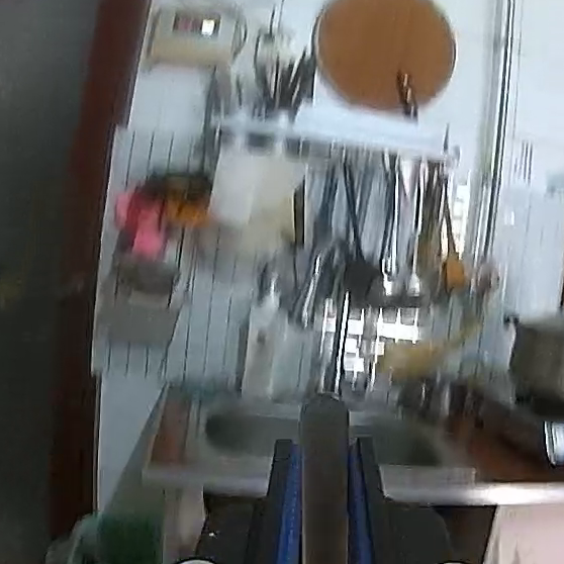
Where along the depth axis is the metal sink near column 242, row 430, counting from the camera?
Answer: 119.9 cm
